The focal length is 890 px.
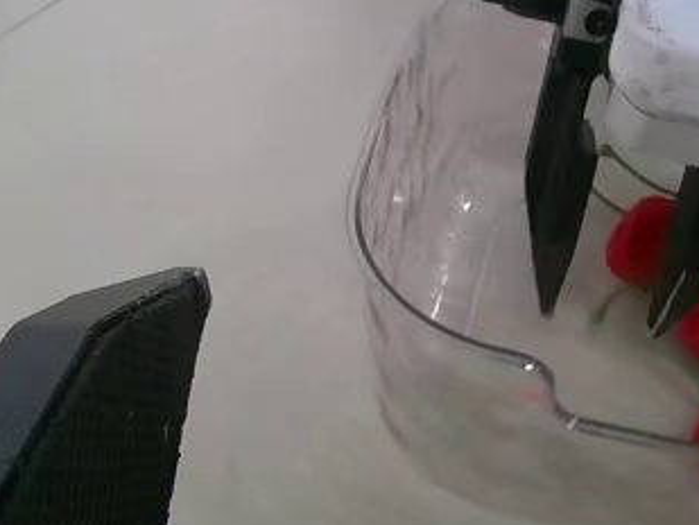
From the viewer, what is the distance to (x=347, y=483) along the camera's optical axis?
0.228 meters

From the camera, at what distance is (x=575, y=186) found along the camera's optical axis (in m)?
0.229

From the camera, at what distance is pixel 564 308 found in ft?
0.856

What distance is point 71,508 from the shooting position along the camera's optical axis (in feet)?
0.227

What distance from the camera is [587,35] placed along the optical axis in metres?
0.201

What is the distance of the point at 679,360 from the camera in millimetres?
247

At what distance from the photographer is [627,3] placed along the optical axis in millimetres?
124

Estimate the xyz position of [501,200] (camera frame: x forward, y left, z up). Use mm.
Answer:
(292, -51, 21)

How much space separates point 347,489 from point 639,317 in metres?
0.101

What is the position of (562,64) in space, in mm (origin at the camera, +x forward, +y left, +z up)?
(209, -51, 48)

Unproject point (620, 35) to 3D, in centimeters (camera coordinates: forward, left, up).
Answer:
(12.4, -3.9, 3.3)

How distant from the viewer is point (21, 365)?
0.241 feet

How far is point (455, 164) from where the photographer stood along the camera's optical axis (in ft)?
0.989

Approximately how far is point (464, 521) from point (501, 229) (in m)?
0.100
